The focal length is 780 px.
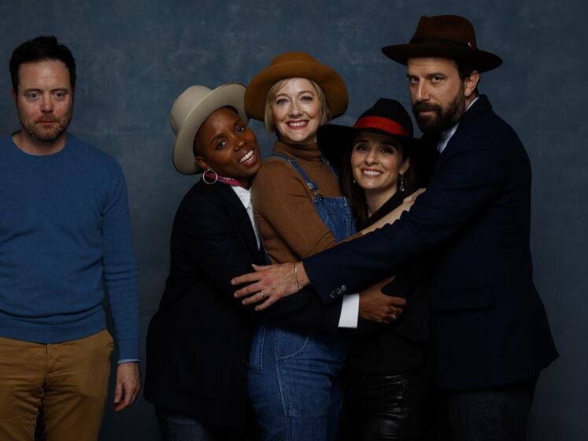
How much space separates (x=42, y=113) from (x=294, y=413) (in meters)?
1.40

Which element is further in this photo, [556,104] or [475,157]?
[556,104]

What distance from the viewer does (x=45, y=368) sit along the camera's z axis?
9.31ft

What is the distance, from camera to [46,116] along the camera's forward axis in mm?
2840

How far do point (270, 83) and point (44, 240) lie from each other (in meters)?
1.01

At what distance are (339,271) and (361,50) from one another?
2107 millimetres

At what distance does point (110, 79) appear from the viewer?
425cm

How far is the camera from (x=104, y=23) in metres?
4.22

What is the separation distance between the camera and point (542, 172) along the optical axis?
4455mm

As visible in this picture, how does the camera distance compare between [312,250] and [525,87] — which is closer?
[312,250]

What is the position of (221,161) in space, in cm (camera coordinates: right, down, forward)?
(-26, -21, 284)

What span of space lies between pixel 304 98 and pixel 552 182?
2102 mm

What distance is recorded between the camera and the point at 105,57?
424 centimetres

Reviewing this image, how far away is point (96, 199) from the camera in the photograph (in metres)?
2.94

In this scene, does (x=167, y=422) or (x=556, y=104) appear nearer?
(x=167, y=422)

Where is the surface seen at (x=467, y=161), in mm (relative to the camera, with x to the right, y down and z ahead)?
(582, -199, 2630)

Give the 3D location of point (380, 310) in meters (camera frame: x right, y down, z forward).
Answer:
(0.29, 0.30, 2.61)

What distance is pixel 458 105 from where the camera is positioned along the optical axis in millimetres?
2798

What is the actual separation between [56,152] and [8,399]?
36.2 inches

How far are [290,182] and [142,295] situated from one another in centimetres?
202

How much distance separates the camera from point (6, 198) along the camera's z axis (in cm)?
278
